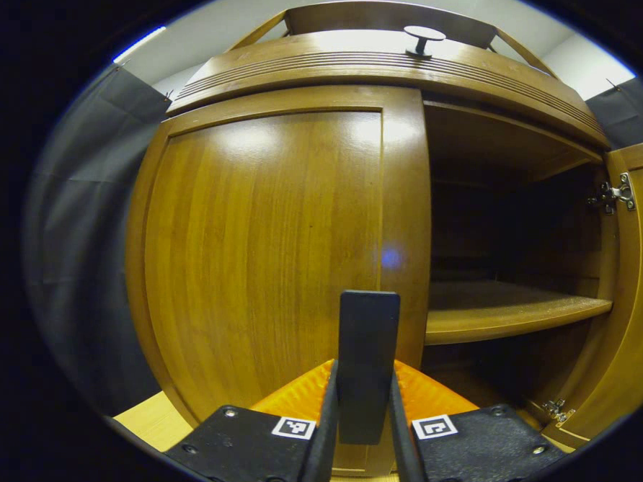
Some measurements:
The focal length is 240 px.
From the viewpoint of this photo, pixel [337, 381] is 3.9 in away.
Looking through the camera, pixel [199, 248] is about 6.2 in away.
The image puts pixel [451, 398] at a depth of 2.6 in.
